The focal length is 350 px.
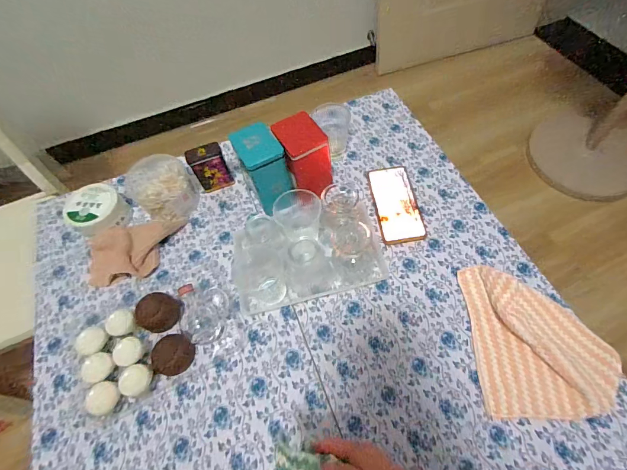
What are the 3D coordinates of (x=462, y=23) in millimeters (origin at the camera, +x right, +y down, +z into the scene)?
(695, -983, 1595)

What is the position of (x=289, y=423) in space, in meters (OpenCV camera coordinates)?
(-0.031, 0.259, 0.491)

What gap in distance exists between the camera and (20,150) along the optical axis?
36.55 inches

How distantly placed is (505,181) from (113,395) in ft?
5.076

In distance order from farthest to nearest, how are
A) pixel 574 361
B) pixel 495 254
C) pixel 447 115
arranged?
pixel 447 115 → pixel 495 254 → pixel 574 361

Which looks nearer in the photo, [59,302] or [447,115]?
[59,302]

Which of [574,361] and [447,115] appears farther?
[447,115]

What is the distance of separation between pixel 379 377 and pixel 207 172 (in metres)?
0.461

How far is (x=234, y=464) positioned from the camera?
0.475 metres

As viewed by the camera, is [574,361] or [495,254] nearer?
[574,361]

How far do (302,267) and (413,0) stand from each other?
5.125 ft

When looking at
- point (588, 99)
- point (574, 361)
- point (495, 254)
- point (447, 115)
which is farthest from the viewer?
point (447, 115)

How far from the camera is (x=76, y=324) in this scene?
1.978 ft

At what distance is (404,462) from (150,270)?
492 millimetres

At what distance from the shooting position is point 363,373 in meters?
0.509

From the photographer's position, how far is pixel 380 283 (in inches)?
22.70

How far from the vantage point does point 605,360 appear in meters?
0.471

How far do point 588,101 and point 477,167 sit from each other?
1.536 feet

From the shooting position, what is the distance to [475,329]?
0.520m

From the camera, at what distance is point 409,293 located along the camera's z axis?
56.2 cm

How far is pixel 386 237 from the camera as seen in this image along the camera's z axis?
2.016ft

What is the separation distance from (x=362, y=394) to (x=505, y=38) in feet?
5.775

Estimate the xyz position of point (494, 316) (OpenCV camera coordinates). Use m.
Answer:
(0.278, 0.125, 0.521)
